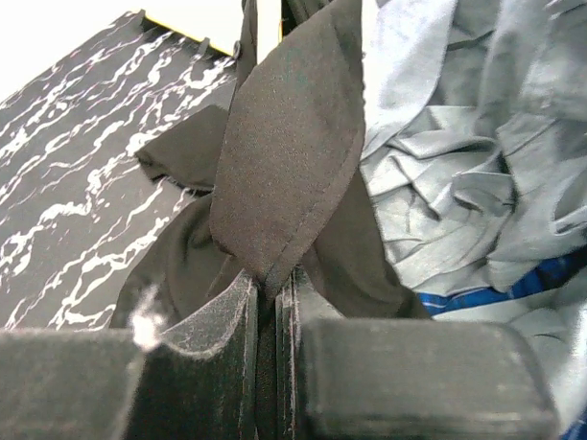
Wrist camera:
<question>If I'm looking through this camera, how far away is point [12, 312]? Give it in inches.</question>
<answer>17.1 in.</answer>
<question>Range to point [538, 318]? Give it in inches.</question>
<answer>11.4 in.</answer>
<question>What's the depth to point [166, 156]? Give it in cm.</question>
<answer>53.1 cm.</answer>
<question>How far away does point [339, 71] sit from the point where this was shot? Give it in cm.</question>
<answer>12.1 cm.</answer>
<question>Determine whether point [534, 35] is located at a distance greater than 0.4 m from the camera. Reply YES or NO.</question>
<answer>NO.</answer>
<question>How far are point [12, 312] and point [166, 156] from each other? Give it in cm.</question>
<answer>26.5 cm.</answer>
